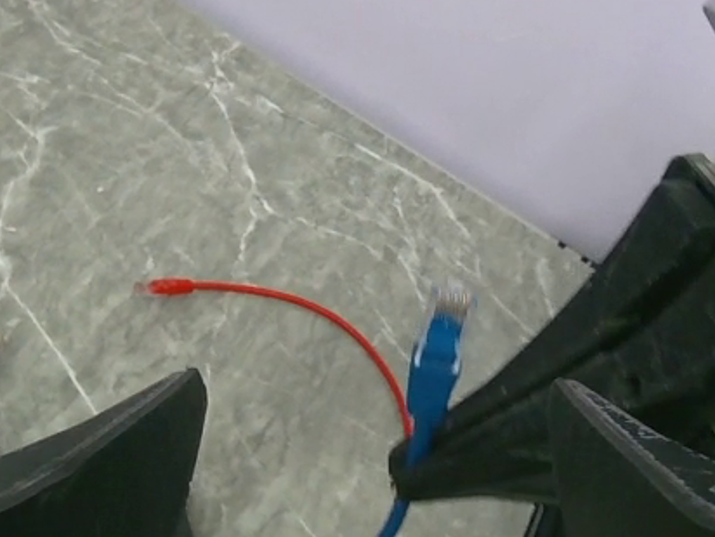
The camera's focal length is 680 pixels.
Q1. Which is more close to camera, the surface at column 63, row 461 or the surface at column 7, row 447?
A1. surface at column 63, row 461

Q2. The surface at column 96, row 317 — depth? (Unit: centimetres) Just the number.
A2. 50.3

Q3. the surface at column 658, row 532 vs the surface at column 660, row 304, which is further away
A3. surface at column 660, row 304

